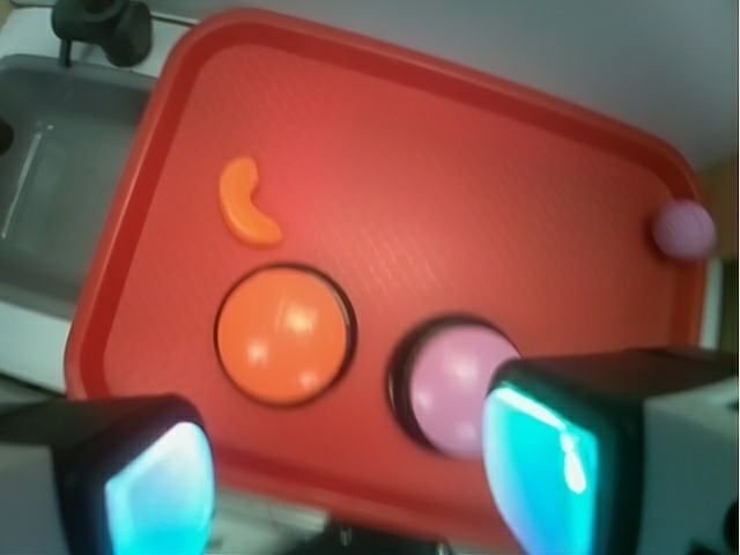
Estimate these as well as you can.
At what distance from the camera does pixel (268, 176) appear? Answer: 9.9 inches, roughly.
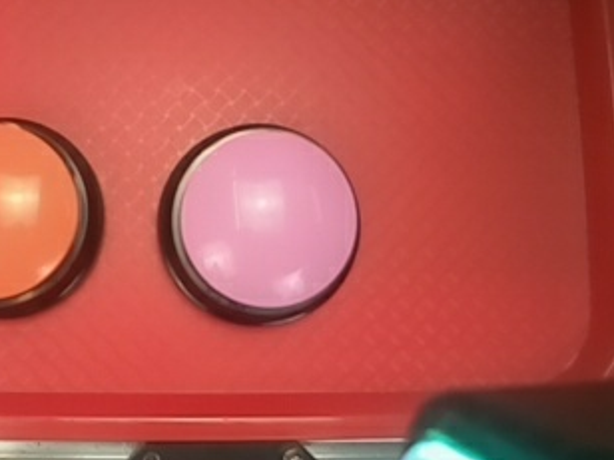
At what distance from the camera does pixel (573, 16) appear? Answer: 13.4 inches, roughly.
